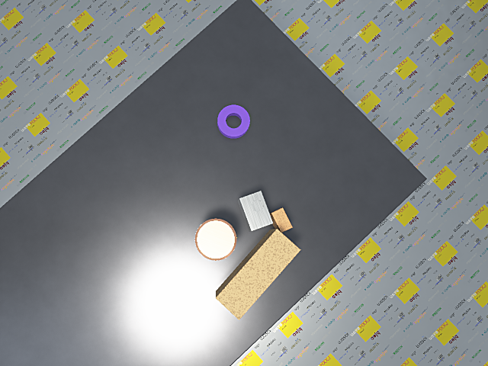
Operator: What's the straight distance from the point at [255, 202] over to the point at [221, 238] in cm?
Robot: 11
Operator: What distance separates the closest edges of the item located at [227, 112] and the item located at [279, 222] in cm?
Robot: 17
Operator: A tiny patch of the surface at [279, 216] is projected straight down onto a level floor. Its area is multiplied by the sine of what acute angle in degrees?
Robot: 89
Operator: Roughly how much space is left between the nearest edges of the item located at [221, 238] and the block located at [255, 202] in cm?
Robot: 3
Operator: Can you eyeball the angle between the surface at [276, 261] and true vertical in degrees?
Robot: 90
